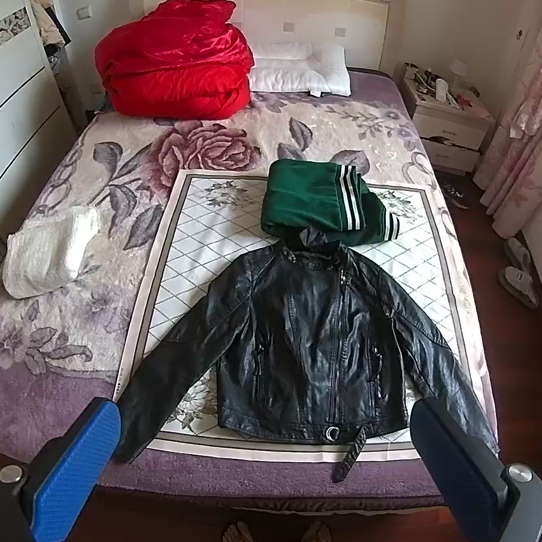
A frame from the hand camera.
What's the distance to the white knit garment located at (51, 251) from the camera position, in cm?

Around 68.6 cm.

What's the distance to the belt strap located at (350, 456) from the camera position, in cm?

Around 55.3 cm.

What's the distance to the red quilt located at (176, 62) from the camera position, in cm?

Around 84.7 cm.

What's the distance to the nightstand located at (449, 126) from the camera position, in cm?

Around 109.7 cm.

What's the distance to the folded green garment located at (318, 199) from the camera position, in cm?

Around 77.7 cm.

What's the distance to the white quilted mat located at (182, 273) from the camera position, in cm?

Around 72.7 cm.

